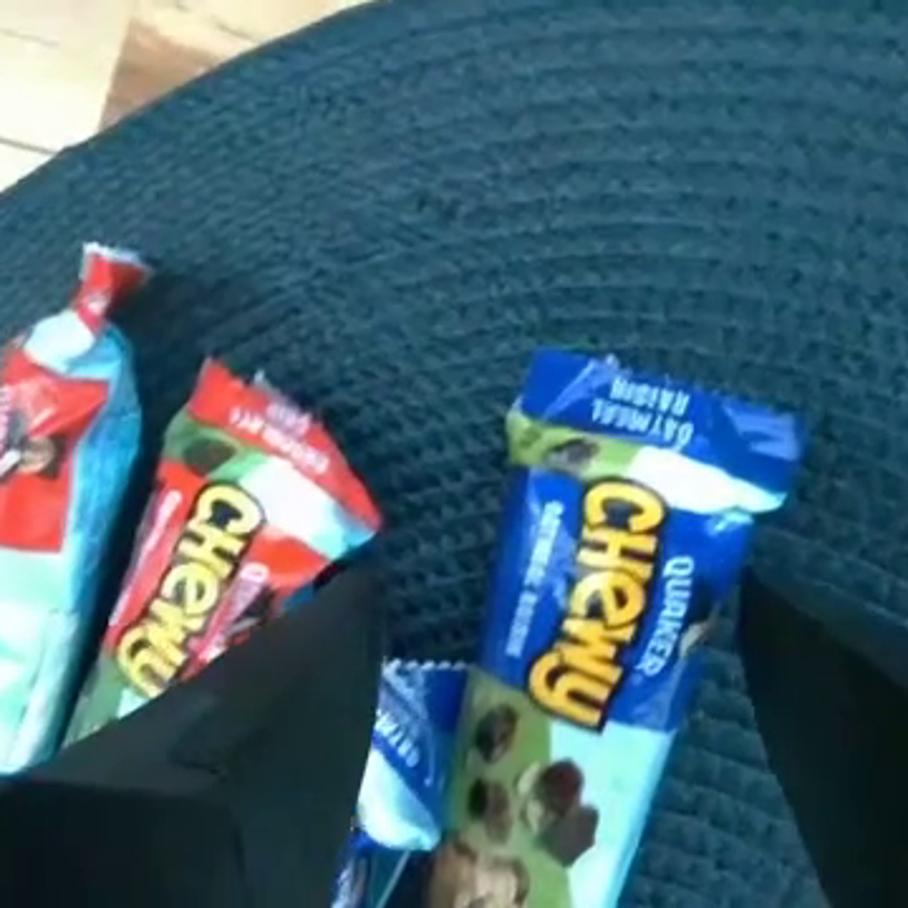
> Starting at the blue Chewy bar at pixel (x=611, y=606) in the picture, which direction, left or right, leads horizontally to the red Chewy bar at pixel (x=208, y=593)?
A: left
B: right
A
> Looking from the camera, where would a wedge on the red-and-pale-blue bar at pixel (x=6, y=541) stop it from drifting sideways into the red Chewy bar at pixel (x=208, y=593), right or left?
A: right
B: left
A
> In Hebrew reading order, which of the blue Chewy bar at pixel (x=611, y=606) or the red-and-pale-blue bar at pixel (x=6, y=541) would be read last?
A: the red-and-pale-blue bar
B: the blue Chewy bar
A
